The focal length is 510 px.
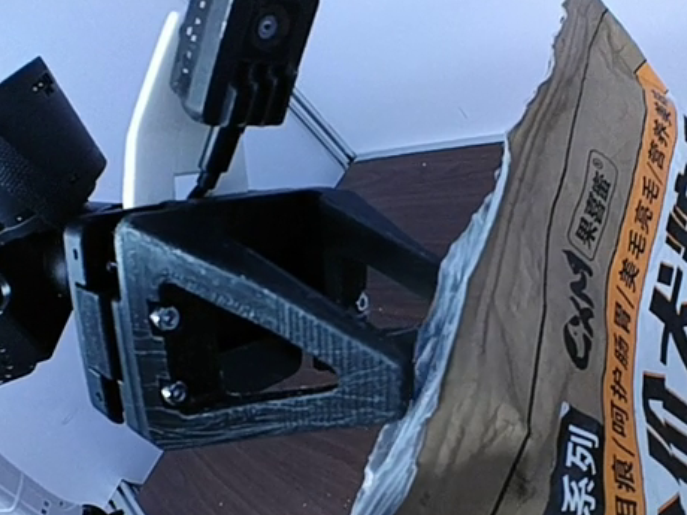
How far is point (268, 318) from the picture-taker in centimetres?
11.2

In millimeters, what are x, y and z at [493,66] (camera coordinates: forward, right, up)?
(620, 198, 253)

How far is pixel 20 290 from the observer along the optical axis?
0.666ft

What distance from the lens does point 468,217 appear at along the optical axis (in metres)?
0.628

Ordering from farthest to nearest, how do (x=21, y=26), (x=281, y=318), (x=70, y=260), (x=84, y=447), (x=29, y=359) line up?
(x=84, y=447) > (x=21, y=26) > (x=29, y=359) > (x=70, y=260) > (x=281, y=318)

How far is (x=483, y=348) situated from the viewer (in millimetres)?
114

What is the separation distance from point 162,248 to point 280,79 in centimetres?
7.4

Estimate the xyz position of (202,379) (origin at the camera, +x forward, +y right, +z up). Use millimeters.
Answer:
(134, -39, -34)

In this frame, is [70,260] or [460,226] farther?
[460,226]

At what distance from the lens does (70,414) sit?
2.284 ft

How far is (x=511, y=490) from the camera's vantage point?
10.2cm

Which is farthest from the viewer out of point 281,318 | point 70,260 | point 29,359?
point 29,359

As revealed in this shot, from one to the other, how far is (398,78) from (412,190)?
0.572 feet

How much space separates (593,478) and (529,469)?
2.7cm

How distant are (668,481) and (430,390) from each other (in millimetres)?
103

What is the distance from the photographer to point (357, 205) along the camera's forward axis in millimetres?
177

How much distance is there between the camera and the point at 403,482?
0.319 feet

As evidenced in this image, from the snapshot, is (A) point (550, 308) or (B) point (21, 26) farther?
(B) point (21, 26)

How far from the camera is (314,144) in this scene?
37.95 inches

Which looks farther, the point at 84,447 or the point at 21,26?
the point at 84,447

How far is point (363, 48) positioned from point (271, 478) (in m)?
0.609

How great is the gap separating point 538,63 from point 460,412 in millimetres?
587

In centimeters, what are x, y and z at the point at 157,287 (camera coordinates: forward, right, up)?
(12.1, -4.7, -0.7)
